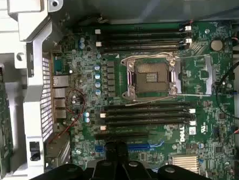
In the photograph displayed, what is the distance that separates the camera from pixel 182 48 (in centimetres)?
36.1

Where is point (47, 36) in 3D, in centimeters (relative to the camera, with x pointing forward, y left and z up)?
(21.5, 7.6, 5.6)

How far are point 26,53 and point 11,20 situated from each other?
7.45 inches

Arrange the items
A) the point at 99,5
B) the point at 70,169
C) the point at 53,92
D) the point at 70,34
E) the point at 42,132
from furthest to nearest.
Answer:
the point at 70,34, the point at 53,92, the point at 99,5, the point at 42,132, the point at 70,169

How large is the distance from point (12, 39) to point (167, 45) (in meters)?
0.268

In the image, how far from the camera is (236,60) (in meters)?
0.378

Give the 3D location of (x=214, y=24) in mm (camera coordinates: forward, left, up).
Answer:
(372, -161, 110)

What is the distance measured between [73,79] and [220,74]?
25.0cm

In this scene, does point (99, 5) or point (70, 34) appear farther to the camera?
point (70, 34)

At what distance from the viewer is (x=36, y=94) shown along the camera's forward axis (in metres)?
0.208

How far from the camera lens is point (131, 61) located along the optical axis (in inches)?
14.03

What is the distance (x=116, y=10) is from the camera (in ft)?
0.903

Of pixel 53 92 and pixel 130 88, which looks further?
pixel 130 88

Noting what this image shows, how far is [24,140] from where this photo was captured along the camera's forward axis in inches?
14.28

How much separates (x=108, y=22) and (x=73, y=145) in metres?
0.215

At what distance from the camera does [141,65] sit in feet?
1.183

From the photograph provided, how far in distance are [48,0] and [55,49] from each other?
12.7 centimetres

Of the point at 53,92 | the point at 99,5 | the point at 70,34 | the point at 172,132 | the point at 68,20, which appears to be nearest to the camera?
the point at 99,5

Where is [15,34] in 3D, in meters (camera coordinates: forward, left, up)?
(0.356, 0.184, 0.098)

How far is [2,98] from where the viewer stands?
30.8 cm

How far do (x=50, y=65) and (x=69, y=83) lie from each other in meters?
0.049

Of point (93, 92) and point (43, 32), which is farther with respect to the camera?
point (93, 92)

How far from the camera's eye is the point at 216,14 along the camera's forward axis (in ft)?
1.094
